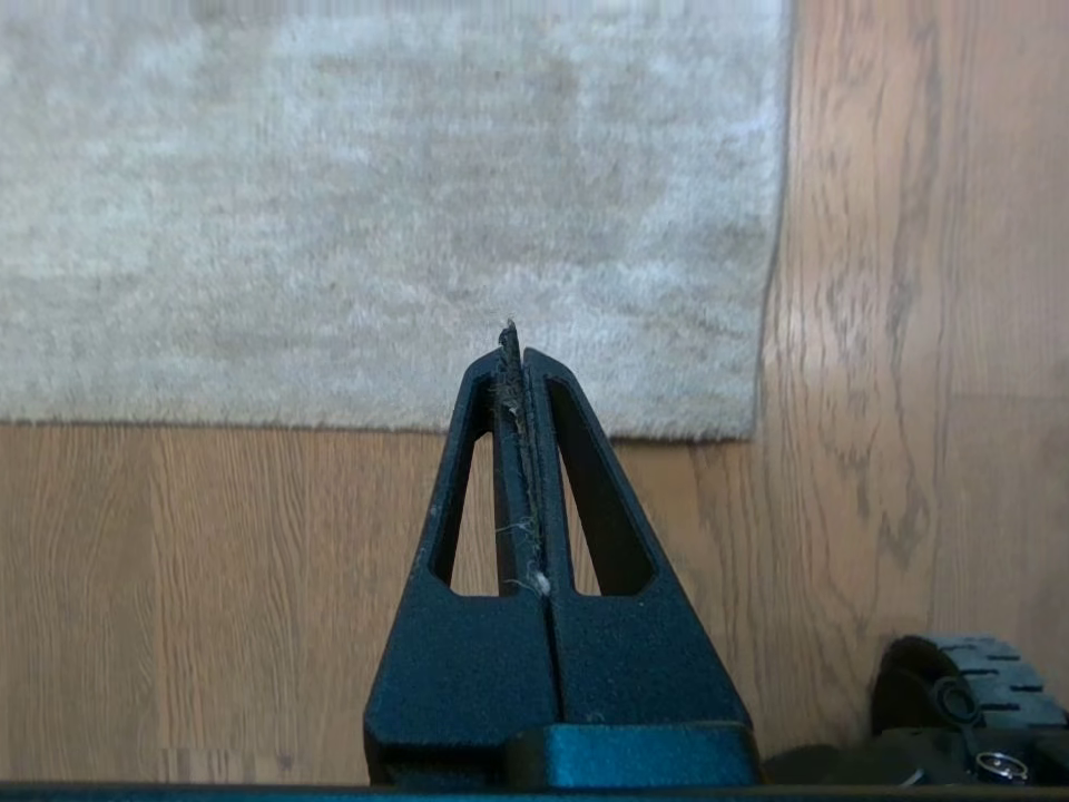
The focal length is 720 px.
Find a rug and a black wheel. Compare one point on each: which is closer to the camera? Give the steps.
Rug: at (194, 213), depth ≈ 57.2 cm
Black wheel: at (957, 681), depth ≈ 42.2 cm
Compare the depths: 42.2 < 57.2
Answer: black wheel
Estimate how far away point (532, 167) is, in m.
0.555
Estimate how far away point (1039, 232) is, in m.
0.549
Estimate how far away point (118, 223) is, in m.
0.576
